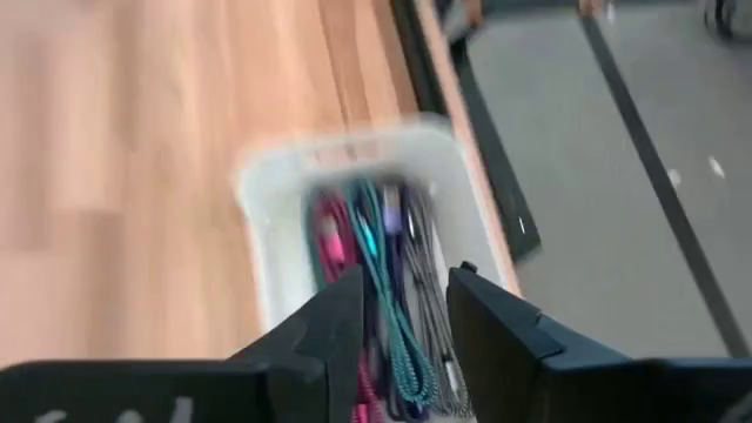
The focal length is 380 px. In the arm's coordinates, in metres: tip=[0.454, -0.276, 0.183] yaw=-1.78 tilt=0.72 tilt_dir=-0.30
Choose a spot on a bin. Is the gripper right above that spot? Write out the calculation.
Bin: at (273, 223)
Spot straight below the gripper: (372, 322)
Offset right in the image ≈ -0.072 m
Offset up in the image ≈ 0.071 m
Image right, in the arm's axes = (cos(yaw), sin(yaw)) = (cos(-1.78), sin(-1.78)) = (-0.208, -0.978)
Image up, in the arm's axes = (-sin(yaw), cos(yaw)) = (0.978, -0.208)
Move = offset right × image right + offset up × image up = -0.072 × (-0.208, -0.978) + 0.071 × (0.978, -0.208) = (0.084, 0.056) m
Goal = tip + move = (0.454, -0.276) + (0.084, 0.056) = (0.538, -0.220) m
Distance to move = √(0.084² + 0.056²) = 0.101 m
Lined up (within 0.02 m)? 0.101 ≥ 0.02, so no
